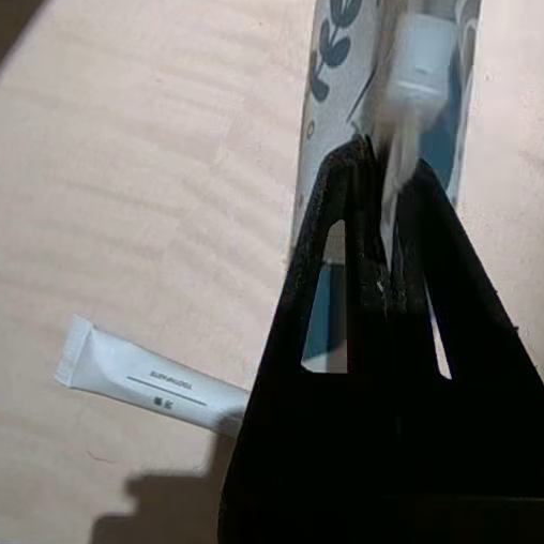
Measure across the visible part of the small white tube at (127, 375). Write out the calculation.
Actual span ≈ 5.1 cm
Endpoints: (64, 347), (228, 420)
Span in pixels = √((228 - 64)² + (420 - 347)²) = 180 px
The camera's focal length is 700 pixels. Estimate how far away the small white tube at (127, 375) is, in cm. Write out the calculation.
Depth = focal length · actual span / span in pixels = 700 · 5.1 / 180 = 19.8 cm
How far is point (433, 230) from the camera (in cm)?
10.6
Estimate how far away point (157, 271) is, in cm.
20.9
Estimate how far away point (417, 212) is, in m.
0.109
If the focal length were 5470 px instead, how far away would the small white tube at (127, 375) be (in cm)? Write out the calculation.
Depth = focal length · actual span / span in pixels = 5470 · 5.1 / 180 = 155.0 cm
